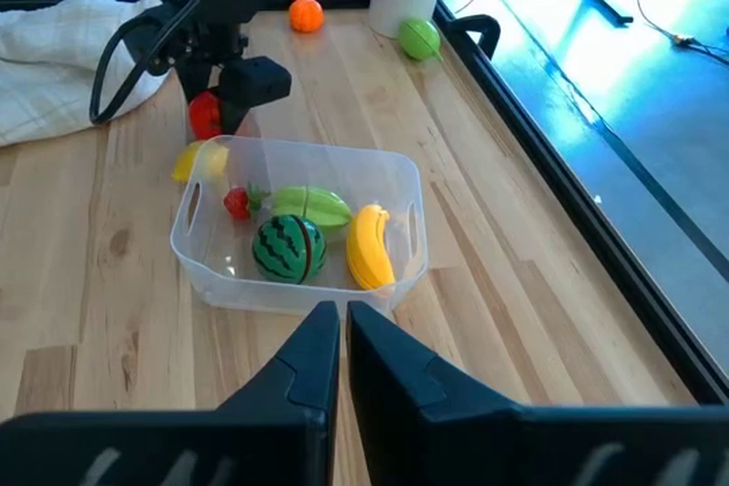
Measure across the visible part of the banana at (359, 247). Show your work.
Actual span ≈ 3.6 cm
Edge pixels: (345, 249), (385, 245)
Span in the image = √((385 − 345)² + (249 − 245)²) = 40 px
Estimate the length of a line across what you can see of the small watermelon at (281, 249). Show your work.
Actual span ≈ 6.5 cm
Edge pixels: (253, 249), (326, 249)
Span in the image = 326 − 253 = 73 px
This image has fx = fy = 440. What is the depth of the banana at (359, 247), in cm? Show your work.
Distance = focal length × actual span / span in the image = 440 × 3.6 / 40 = 39.6 cm
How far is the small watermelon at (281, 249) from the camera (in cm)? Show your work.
Distance = focal length × actual span / span in the image = 440 × 6.5 / 73 = 39.2 cm
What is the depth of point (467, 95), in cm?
62.6
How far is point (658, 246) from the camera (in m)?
1.88
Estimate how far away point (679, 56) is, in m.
2.92
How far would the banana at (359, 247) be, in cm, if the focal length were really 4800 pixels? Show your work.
Distance = focal length × actual span / span in the image = 4800 × 3.6 / 40 = 432.0 cm
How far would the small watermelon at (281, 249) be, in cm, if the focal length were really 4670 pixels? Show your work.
Distance = focal length × actual span / span in the image = 4670 × 6.5 / 73 = 415.8 cm
